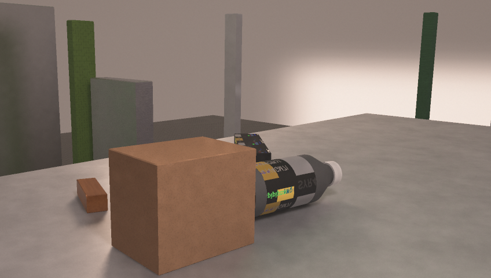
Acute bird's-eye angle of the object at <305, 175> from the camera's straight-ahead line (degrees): 51
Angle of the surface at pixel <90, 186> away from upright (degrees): 90
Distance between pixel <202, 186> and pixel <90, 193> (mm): 186
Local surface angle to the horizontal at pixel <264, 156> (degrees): 89
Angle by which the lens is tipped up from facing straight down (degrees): 80
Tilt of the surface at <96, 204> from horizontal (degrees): 90
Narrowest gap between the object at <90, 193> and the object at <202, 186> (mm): 91
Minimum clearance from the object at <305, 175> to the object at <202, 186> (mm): 31
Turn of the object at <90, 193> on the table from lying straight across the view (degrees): 64
